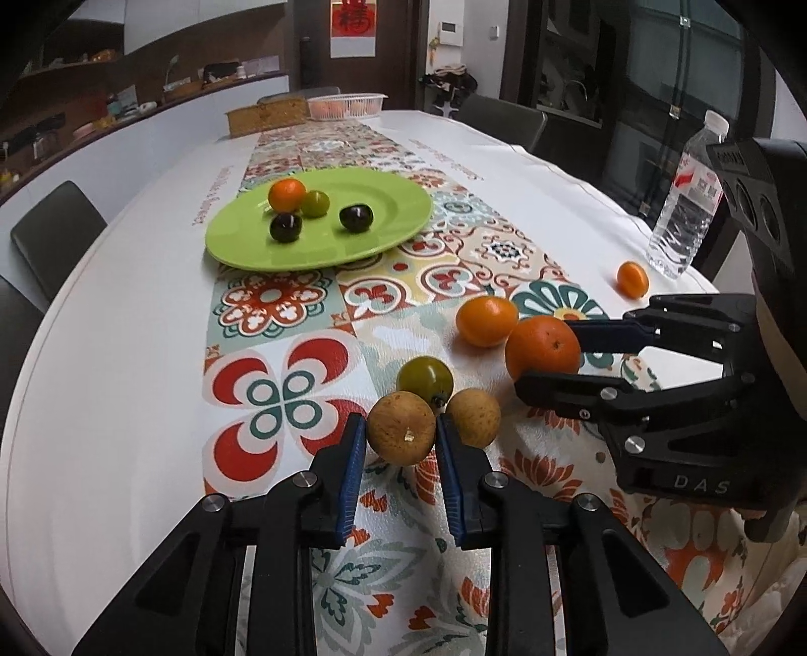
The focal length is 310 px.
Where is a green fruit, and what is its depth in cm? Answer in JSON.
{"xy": [424, 377], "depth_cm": 13.9}
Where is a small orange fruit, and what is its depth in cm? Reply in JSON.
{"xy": [485, 320], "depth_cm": 16.3}
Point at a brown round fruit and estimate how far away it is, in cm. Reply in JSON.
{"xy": [402, 420], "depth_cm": 10.7}
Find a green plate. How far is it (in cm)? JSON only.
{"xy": [236, 237], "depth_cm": 24.0}
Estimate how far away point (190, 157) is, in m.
0.608
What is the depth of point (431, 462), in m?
0.134
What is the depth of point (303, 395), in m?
0.156
